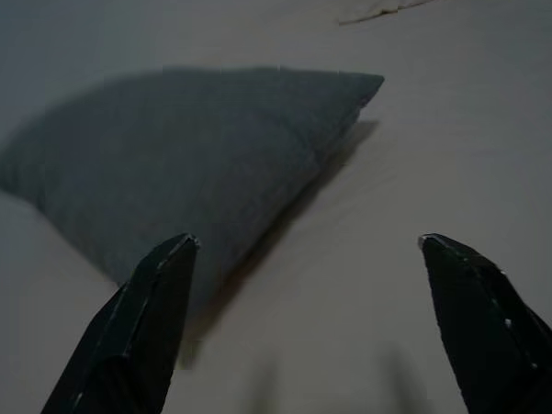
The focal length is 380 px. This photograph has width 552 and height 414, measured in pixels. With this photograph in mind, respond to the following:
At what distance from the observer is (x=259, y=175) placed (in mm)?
263

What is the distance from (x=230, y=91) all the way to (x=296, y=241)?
0.147m

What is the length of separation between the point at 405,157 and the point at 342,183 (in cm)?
7.0

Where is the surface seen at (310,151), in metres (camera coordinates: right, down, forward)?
(0.027, -0.043, 0.289)

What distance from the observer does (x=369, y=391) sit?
0.212 meters

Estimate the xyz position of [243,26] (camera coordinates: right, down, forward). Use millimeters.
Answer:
(-76, -428, 885)

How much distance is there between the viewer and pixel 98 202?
269 millimetres

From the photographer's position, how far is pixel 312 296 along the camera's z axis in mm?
277

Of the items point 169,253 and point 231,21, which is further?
point 231,21

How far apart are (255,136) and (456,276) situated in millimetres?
208

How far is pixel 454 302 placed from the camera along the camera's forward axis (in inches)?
3.64

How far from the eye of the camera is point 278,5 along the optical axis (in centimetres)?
88.2

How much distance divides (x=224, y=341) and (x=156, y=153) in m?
0.148

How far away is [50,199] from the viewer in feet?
1.029

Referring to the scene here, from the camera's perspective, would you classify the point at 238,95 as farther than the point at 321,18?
No

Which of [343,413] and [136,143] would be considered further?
[136,143]

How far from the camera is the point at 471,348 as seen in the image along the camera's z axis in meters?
0.083

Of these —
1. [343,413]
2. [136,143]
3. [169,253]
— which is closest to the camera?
[169,253]

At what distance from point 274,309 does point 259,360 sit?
0.039m

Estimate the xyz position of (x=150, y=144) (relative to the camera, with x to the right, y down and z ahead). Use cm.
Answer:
(-10.0, -5.0, 30.0)

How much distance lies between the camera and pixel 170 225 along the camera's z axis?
0.780 ft

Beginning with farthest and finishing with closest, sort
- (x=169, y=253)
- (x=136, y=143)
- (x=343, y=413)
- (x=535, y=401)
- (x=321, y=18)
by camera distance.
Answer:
(x=321, y=18), (x=136, y=143), (x=343, y=413), (x=169, y=253), (x=535, y=401)

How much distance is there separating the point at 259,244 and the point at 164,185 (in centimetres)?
10.8
